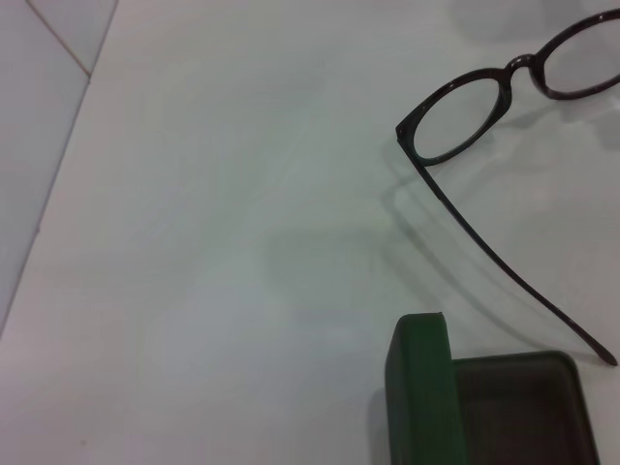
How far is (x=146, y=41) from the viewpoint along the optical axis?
475 millimetres

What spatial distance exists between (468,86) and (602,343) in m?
0.17

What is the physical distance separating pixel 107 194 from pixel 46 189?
47 mm

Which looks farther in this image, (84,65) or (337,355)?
(84,65)

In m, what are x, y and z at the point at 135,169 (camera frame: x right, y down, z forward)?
(-0.116, -0.046, 0.408)

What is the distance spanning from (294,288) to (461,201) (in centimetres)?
10.3

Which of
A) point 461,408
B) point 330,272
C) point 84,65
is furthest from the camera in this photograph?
point 84,65

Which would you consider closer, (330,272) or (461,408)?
(461,408)

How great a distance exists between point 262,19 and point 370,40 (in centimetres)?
9.4

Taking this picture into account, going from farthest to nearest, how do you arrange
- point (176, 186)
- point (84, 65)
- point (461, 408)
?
point (84, 65), point (176, 186), point (461, 408)

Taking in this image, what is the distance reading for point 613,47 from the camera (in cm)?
34.3

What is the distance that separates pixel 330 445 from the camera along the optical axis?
278 mm

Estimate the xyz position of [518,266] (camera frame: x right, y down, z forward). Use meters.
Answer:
(0.107, 0.016, 0.294)

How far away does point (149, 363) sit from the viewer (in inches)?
12.93

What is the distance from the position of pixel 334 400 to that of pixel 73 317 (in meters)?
0.17

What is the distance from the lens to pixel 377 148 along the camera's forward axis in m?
0.36

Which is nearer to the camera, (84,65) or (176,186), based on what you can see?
(176,186)

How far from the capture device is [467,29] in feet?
1.26

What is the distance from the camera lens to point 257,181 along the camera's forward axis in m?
0.37

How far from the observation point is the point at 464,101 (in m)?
0.35

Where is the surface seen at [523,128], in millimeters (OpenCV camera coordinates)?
(123, -60, 334)

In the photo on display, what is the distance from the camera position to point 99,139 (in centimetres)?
43.2

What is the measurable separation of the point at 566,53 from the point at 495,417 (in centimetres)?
22.0
